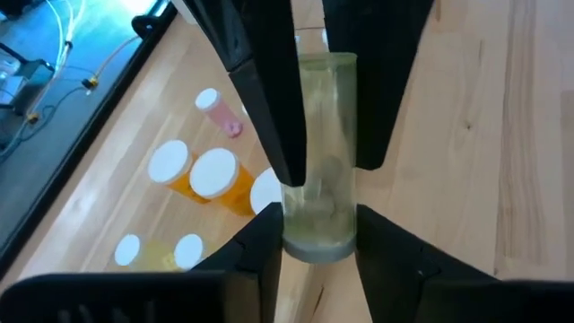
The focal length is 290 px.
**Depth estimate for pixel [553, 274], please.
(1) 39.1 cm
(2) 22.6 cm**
(2)

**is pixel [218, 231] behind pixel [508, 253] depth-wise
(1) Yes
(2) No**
(1)

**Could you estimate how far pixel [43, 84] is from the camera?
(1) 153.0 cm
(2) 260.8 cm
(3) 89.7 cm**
(2)

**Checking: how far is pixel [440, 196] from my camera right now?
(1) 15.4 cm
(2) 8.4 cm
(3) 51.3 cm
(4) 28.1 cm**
(4)

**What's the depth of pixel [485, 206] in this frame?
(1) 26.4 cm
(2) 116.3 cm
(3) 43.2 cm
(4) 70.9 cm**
(1)

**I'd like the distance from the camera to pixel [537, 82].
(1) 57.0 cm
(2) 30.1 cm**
(2)

